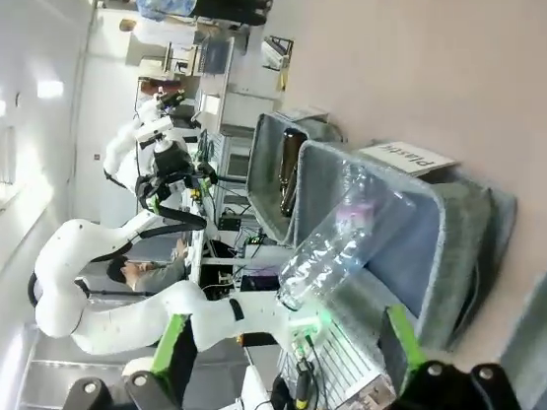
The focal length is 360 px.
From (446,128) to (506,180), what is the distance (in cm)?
11.1

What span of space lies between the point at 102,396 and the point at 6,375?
4043 millimetres

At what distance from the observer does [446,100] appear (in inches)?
15.58

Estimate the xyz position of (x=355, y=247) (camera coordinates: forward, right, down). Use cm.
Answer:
(48.9, 11.5, 6.0)

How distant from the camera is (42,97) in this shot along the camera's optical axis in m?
3.482

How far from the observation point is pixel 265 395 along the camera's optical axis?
99.1cm

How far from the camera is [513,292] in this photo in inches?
11.47

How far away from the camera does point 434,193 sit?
10.89 inches

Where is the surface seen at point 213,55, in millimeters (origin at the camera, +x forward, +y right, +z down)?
(2035, -371, -919)

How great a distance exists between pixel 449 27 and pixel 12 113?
3.758 m

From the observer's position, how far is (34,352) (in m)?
3.231

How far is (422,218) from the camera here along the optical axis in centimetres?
42.0

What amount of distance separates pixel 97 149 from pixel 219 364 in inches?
148.70

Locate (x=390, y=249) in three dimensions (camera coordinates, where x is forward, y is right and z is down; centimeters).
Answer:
(47.5, 16.4, 6.2)

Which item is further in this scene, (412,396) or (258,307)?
(258,307)

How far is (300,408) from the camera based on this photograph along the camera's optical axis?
3.037 ft

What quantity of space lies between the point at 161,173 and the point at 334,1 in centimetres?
51.8

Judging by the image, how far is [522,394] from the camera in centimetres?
24.5

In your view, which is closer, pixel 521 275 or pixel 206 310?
pixel 521 275

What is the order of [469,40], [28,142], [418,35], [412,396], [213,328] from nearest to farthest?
[412,396] < [469,40] < [418,35] < [213,328] < [28,142]

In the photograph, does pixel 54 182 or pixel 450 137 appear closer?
pixel 450 137

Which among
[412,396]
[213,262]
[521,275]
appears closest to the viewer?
[412,396]

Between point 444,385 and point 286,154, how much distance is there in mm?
703
